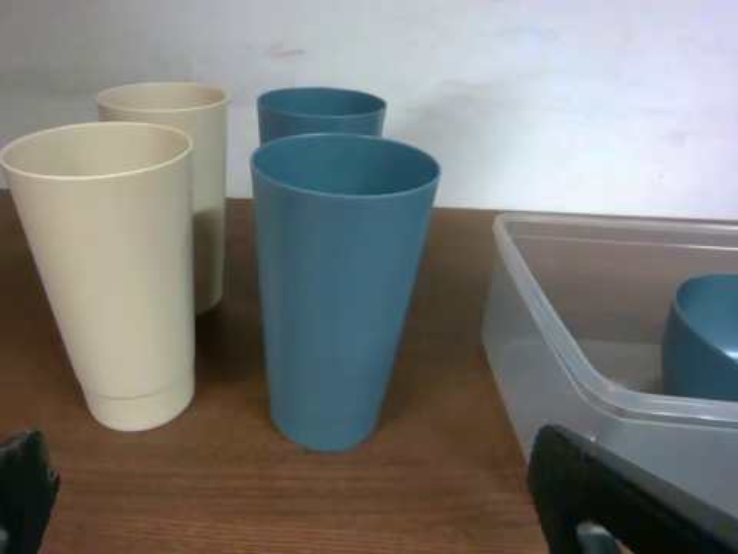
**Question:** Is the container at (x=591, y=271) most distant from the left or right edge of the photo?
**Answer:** Left

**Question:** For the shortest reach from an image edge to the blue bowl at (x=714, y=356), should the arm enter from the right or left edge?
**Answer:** Right

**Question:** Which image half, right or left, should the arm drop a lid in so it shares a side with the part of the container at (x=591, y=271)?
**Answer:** Right

